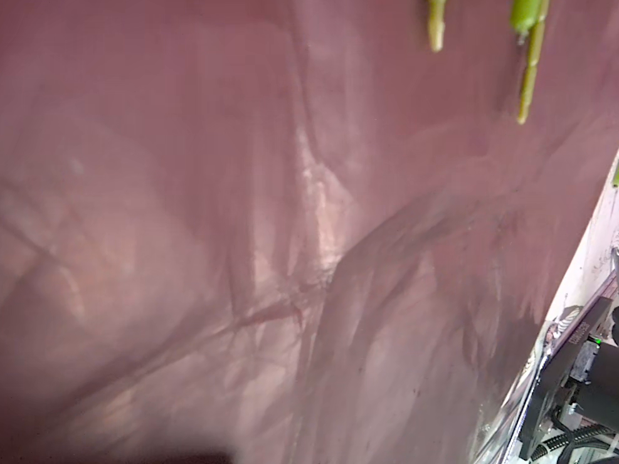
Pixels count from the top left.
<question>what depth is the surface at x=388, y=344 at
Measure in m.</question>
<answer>0.128 m</answer>
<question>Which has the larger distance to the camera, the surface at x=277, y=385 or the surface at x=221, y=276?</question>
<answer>The surface at x=277, y=385</answer>
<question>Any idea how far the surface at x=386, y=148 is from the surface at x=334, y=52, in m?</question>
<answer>0.025 m</answer>
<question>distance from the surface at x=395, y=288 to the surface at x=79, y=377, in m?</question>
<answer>0.085 m</answer>
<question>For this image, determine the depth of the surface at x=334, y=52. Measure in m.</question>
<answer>0.074 m</answer>
